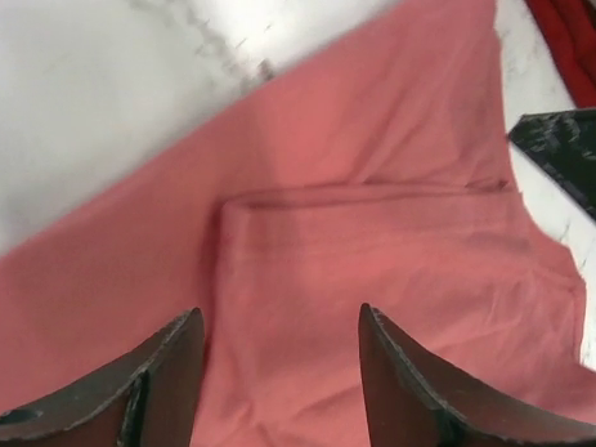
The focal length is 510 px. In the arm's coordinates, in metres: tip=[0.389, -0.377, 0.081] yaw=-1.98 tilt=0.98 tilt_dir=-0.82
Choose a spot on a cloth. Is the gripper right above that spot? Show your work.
Cloth: at (352, 184)
Going straight down, the gripper lands at: (203, 302)
Error right in the picture ≈ 0.076 m
Error up in the picture ≈ 0.051 m
Picture right, in the arm's axes = (cos(yaw), sin(yaw)) = (cos(-1.98), sin(-1.98)) = (-0.398, -0.917)
Picture up, in the arm's axes = (-sin(yaw), cos(yaw)) = (0.917, -0.398)
Move = error right · picture right + error up · picture up = 0.076 · (-0.398, -0.917) + 0.051 · (0.917, -0.398) = (0.017, -0.090) m
Goal = tip + move = (0.389, -0.377) + (0.017, -0.090) = (0.406, -0.467) m
Distance to move = √(0.017² + (-0.090)²) = 0.092 m
Lined up (within 0.02 m)? 0.092 ≥ 0.02, so no
